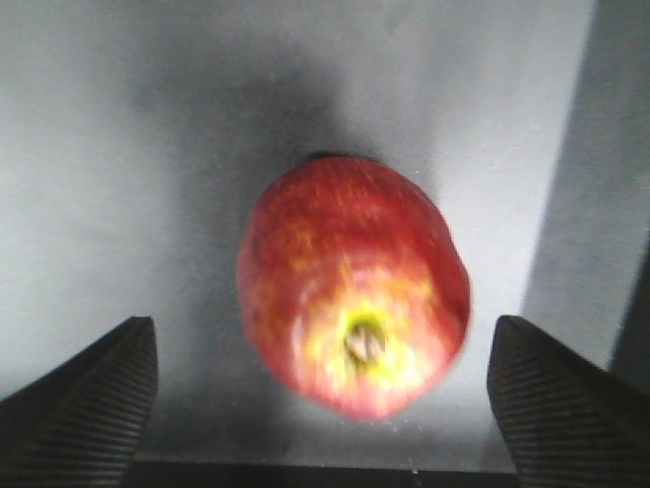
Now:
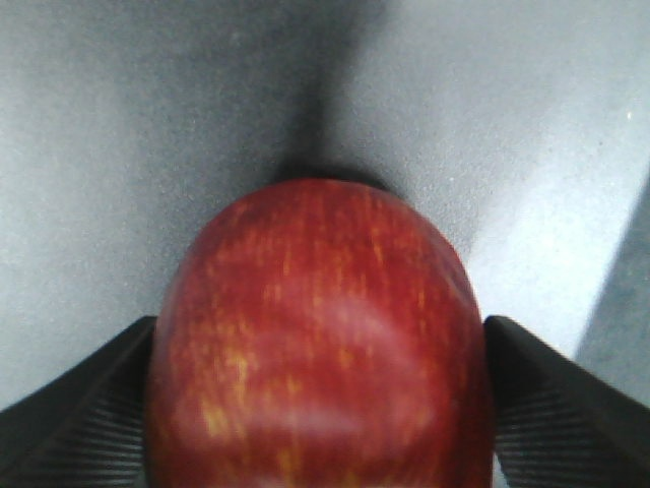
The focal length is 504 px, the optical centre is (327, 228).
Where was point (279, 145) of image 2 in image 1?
[298, 147]
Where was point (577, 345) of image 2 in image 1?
[517, 301]
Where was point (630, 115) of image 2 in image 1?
[532, 126]
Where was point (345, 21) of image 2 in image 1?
[341, 66]
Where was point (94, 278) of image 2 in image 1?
[166, 244]
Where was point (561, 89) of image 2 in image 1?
[483, 109]
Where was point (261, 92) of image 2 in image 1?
[287, 111]
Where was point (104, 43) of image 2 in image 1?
[188, 80]
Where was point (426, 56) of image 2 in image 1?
[393, 87]
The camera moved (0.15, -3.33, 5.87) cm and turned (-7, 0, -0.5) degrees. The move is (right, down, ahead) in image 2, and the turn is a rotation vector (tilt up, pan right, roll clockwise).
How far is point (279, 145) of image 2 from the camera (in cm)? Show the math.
Same point in image 1: (298, 147)
Lens distortion: small
With the camera's turn undone = (298, 147) rotated by (7, 0, 0.5) degrees = (298, 82)
Disparity in y = 82 − 145 = -63 px
Pixels from centre = 82 − 228 = -146 px
Depth = (focal length × move down − pixels from centre × move ahead) ÷ disparity = (504 × (-3.33) − (-146) × 5.87) ÷ (-63) = (-1678.32 − (-857.02)) ÷ (-63) = -821.3 ÷ (-63) = 13.0 cm
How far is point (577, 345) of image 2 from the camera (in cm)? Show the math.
Same point in image 1: (517, 301)
Lens distortion: small
With the camera's turn undone = (517, 301) rotated by (7, 0, 0.5) degrees = (515, 241)
Disparity in y = 241 − 345 = -104 px
Pixels from centre = 241 − 228 = 13 px
Depth = (focal length × move down − pixels from centre × move ahead) ÷ disparity = (504 × (-3.33) − 13 × 5.87) ÷ (-104) = (-1678.32 − 76.31) ÷ (-104) = -1754.63 ÷ (-104) = 16.9 cm
